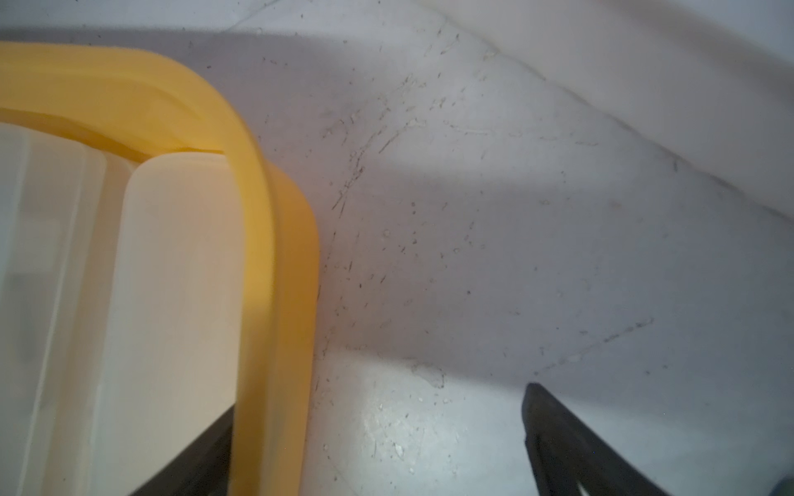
Q: Do I correct left or right to get aligned with the yellow tray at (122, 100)? Use a full sentence.
A: Relative to my fingers, the yellow tray is on my left.
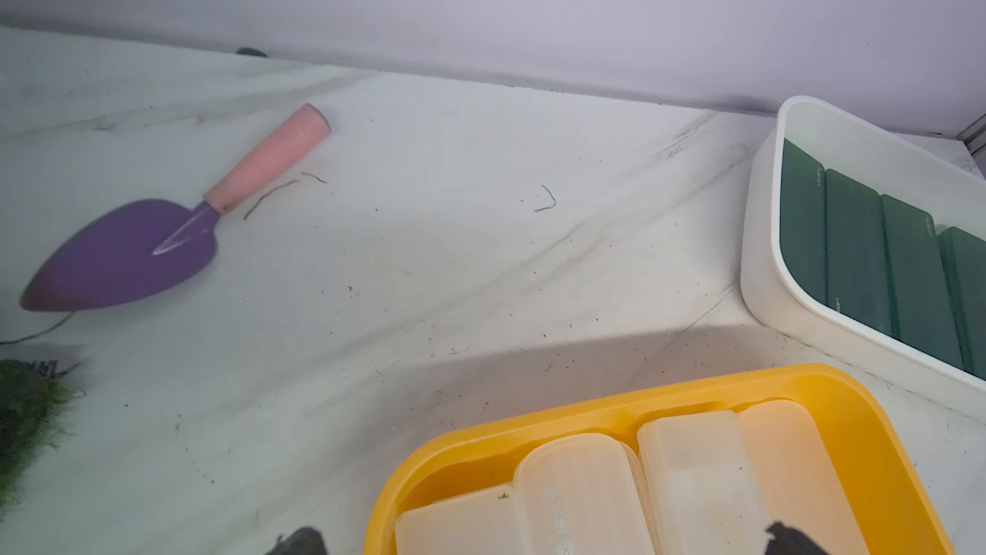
Q: Do I correct left or right to get aligned with the purple trowel? Use a full sentence.
A: Relative to my fingers, the purple trowel is on my left.
